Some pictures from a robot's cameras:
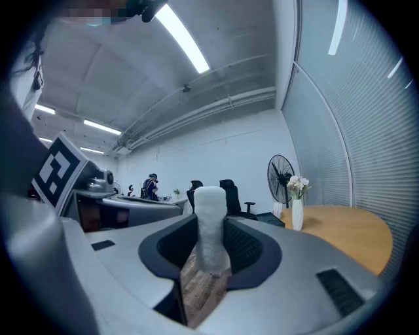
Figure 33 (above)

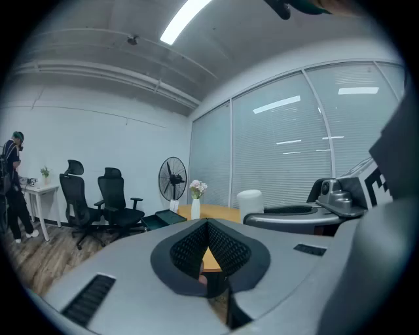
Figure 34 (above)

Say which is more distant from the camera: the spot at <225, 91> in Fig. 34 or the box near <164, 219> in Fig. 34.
The farther one is the spot at <225, 91> in Fig. 34.

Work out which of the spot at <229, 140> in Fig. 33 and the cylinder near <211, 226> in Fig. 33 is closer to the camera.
Closer: the cylinder near <211, 226> in Fig. 33

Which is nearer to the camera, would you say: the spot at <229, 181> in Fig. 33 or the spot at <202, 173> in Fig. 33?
Going with the spot at <229, 181> in Fig. 33.

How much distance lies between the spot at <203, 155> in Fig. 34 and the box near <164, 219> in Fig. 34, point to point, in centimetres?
Best guess: 141 centimetres.

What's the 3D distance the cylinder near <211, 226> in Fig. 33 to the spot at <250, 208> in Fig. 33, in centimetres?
About 238 centimetres, straight-line.

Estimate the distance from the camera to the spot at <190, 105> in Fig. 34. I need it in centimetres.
It's 219 centimetres away.

